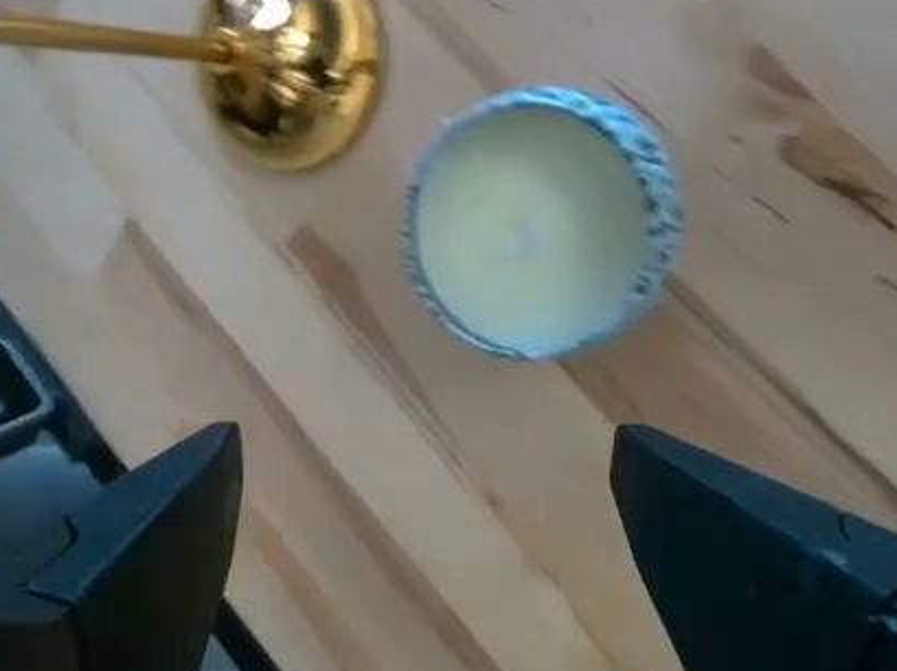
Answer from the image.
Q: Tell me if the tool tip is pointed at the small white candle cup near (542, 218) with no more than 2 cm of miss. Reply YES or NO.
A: NO
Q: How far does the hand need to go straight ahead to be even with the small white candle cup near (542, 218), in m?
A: 0.066 m along the approach axis.
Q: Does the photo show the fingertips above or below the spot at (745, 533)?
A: The fingertips appear above the spot at (745, 533) in the photo.
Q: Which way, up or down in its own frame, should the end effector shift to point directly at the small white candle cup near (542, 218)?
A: It's up.
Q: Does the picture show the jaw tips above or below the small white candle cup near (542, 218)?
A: The jaw tips appear below the small white candle cup near (542, 218) in the picture.
